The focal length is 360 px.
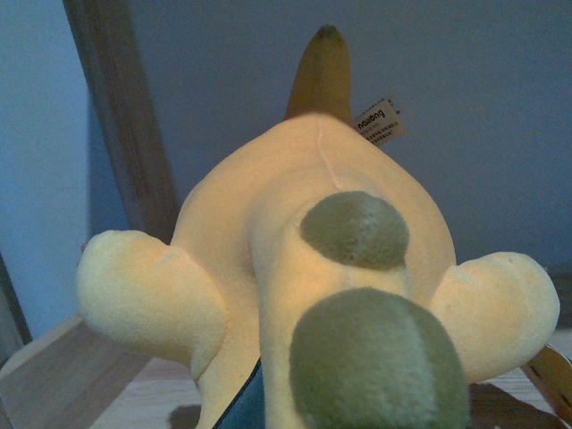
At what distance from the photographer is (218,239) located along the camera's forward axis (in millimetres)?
126

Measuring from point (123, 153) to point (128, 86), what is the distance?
0.224 feet

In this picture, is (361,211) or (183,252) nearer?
(361,211)

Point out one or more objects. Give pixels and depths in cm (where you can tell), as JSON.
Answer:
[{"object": "wooden post", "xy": [126, 125]}, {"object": "plush toy", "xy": [331, 296], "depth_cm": 6.3}, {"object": "small white sewn label", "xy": [380, 121]}]

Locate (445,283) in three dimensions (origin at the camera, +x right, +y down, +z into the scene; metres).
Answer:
(0.058, 0.024, 0.128)

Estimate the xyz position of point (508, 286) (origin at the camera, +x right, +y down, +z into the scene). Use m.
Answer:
(0.080, 0.025, 0.127)

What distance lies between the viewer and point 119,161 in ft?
1.13

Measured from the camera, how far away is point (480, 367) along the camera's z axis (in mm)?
123

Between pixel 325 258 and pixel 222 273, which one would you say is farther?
pixel 222 273

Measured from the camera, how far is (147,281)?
118 mm

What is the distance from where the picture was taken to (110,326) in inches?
4.61

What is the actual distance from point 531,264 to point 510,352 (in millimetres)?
36

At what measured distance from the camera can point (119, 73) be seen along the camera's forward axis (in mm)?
343

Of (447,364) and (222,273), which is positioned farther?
(222,273)

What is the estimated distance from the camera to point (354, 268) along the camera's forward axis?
0.07 m

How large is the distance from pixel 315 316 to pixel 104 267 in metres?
0.09

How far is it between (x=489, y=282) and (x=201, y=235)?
10.6cm

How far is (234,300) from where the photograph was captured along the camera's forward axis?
4.64 inches
